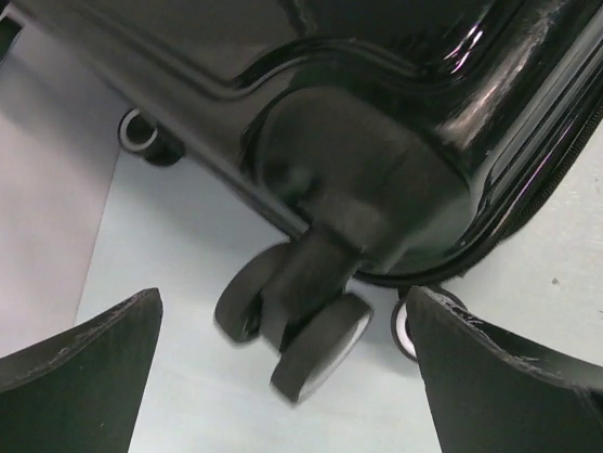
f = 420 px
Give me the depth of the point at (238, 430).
Approximately 375 millimetres.
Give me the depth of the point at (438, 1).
Approximately 149 millimetres.
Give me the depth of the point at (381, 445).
Approximately 332 millimetres.
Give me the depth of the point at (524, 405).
Approximately 65 millimetres.
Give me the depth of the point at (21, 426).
Approximately 61 millimetres.
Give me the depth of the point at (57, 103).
Approximately 417 millimetres.
